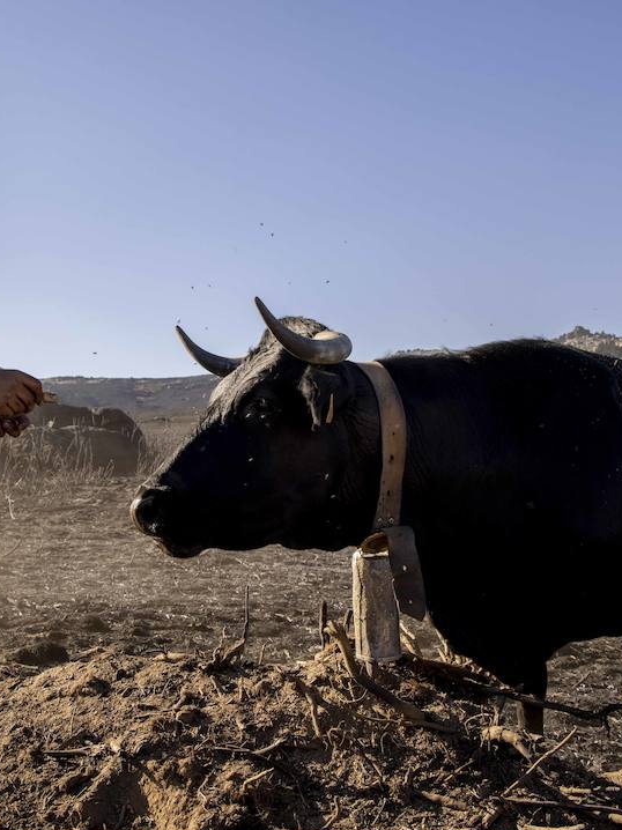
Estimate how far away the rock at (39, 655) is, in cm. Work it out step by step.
Opposite edges: (10, 660), (67, 647)
Real size ≈ 36.3 cm
Size in the image = sqrt((67 - 10)^2 + (660 - 647)^2) = 58 px
Focal length ≈ 930 px
Depth = focal length * real size / size in the image = 930 * 36.3 / 58 = 582.1 cm
